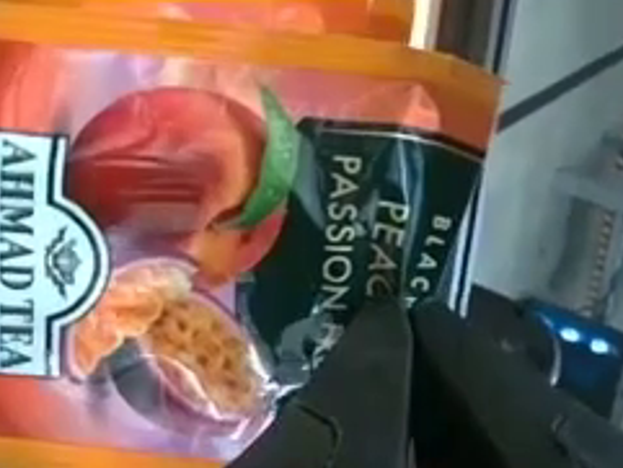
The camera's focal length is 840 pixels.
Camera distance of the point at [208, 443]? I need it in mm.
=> 112
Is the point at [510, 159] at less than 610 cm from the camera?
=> yes
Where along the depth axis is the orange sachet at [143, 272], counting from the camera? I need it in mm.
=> 106
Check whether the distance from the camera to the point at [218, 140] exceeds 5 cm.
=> yes
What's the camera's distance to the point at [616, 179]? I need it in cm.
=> 356.8
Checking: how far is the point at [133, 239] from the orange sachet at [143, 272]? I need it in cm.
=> 0.4
